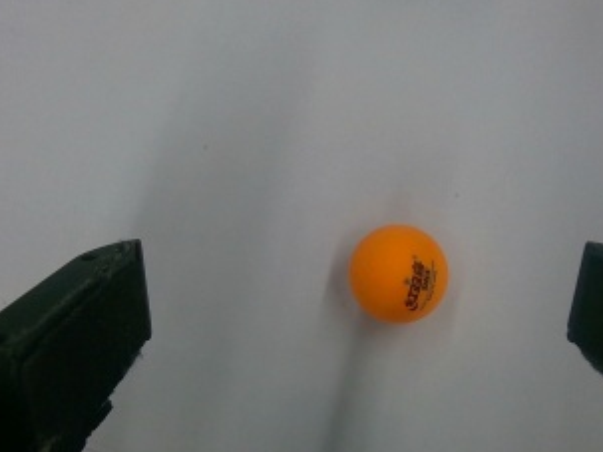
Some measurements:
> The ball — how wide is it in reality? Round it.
4 cm
